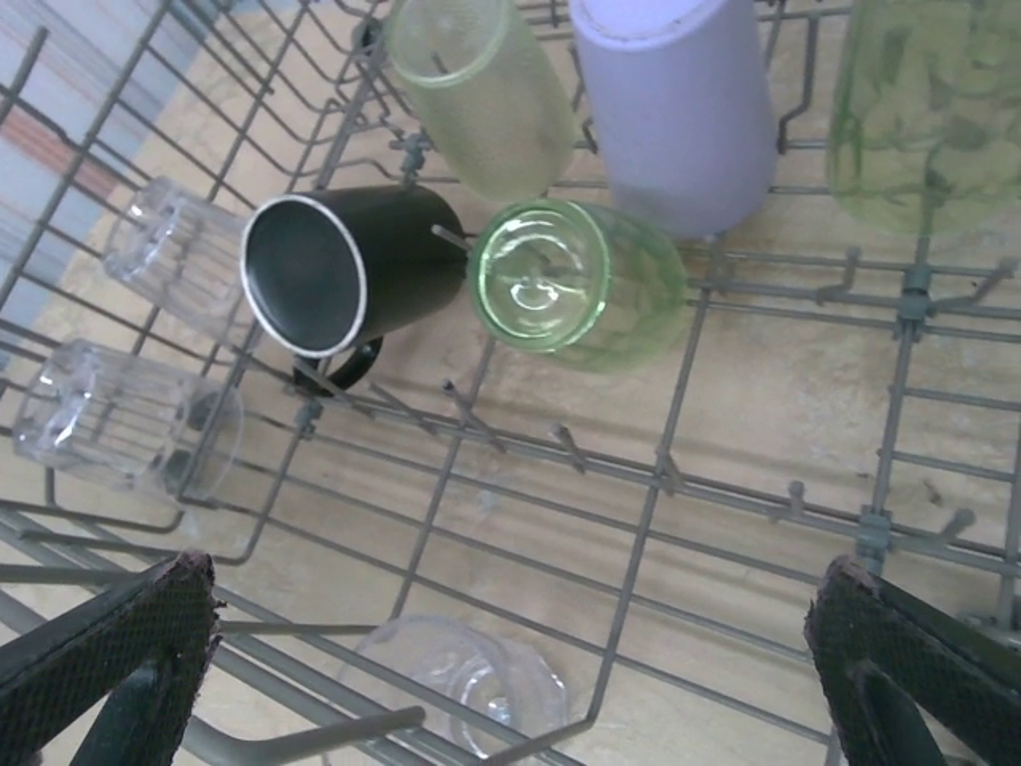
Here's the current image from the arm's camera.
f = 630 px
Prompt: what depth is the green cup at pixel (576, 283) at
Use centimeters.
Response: 25.3 cm, roughly.

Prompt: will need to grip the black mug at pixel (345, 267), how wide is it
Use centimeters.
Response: Approximately 11.5 cm.

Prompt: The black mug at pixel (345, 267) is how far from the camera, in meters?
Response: The black mug at pixel (345, 267) sits about 0.306 m away.

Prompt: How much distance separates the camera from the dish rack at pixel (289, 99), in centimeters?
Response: Its depth is about 58.4 cm.

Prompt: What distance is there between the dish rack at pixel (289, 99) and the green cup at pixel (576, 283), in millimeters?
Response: That's roughly 460 mm.

